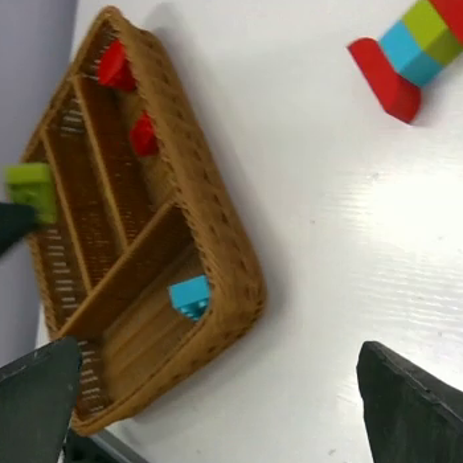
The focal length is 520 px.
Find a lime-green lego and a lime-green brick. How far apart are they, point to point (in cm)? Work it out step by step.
Lime-green lego: at (29, 183), depth: about 39.8 cm
Lime-green brick: at (423, 19), depth: about 31.7 cm
Gap in the image plane: about 28.8 cm
Depth gap = 39.8 - 31.7 = 8.1 cm
Distance = sqrt(gap in the image plane^2 + depth gap^2) = sqrt(28.8^2 + 8.1^2) = 29.9 cm
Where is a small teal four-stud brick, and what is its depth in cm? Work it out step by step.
Location: (188, 295)
Edge pixels: (174, 306), (209, 294)
Span in pixels = sqrt((209 - 174)^2 + (306 - 294)^2) = 37 px
Actual span: about 3.0 cm
Distance = focal length * actual span / span in pixels = 520 * 3.0 / 37 = 42.2 cm
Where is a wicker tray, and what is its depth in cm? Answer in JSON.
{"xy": [135, 242], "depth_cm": 49.2}
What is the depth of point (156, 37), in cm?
58.5
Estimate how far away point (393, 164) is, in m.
0.365
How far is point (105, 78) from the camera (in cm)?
58.1
